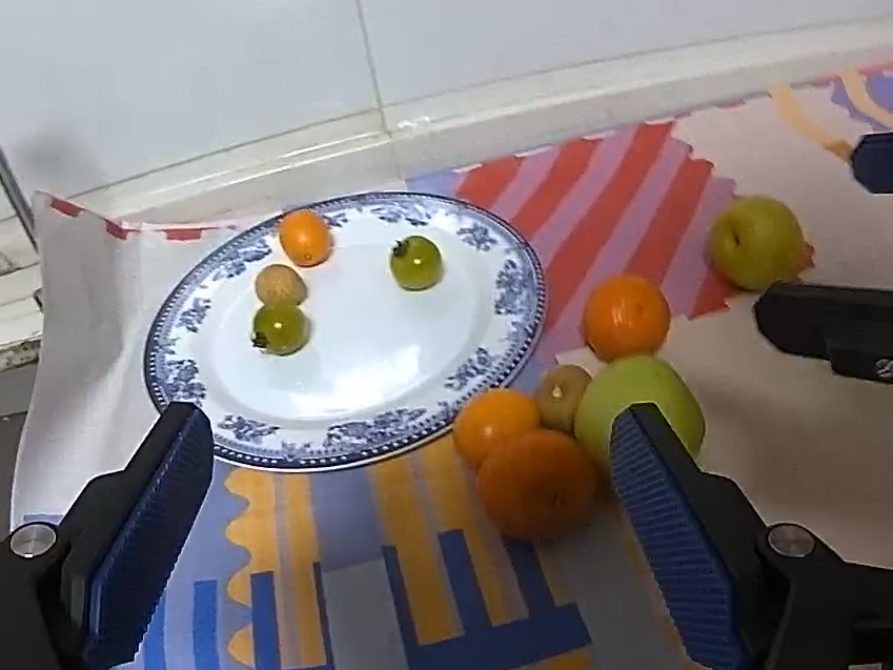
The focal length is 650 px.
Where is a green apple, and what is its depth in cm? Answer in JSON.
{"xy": [754, 242], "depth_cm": 28.6}
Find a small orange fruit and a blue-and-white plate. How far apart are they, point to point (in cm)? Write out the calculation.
Small orange fruit: at (304, 237), depth ≈ 38.5 cm
Blue-and-white plate: at (386, 370), depth ≈ 30.9 cm
Offset in the image plane ≈ 8.3 cm
Depth offset = 38.5 − 30.9 = 7.6 cm
Total distance = √(offset in the image plane² + depth offset²) = √(8.3² + 7.6²) = 11.3 cm
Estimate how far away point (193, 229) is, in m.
0.423
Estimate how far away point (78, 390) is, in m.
0.322
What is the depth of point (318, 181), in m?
0.436
